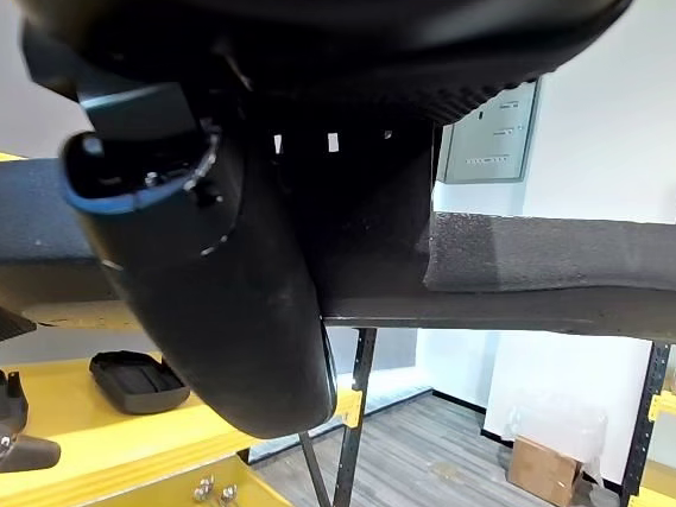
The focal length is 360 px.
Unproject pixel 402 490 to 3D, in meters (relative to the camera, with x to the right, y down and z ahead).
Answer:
(0.270, 0.998, 1.488)

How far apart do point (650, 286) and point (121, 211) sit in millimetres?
112

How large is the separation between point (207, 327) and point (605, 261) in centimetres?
9.2

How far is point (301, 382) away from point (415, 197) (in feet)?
0.162

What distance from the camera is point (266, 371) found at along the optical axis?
0.074 m

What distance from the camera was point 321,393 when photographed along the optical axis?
0.090 meters

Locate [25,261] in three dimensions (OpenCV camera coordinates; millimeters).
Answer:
(-70, 2, 79)

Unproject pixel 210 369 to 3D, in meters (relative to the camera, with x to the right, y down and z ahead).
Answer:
(-0.025, 0.023, 0.071)

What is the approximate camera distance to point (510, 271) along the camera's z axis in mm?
86

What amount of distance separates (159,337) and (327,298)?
0.037 meters

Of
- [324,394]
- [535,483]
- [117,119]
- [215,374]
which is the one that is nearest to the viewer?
[117,119]

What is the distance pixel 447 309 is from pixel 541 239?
2.9 centimetres

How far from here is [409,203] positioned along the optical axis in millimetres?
81

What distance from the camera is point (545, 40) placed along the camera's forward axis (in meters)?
0.047

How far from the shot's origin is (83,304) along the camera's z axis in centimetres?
8.8

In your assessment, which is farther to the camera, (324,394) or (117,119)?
(324,394)

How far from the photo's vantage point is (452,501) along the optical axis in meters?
1.468

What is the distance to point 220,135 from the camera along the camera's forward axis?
54 millimetres

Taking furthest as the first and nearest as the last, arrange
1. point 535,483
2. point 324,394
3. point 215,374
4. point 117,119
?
point 535,483 > point 324,394 > point 215,374 > point 117,119

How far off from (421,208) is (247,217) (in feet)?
0.134

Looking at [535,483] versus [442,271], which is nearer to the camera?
[442,271]

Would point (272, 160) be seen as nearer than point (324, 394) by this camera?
Yes

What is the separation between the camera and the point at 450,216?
0.307ft
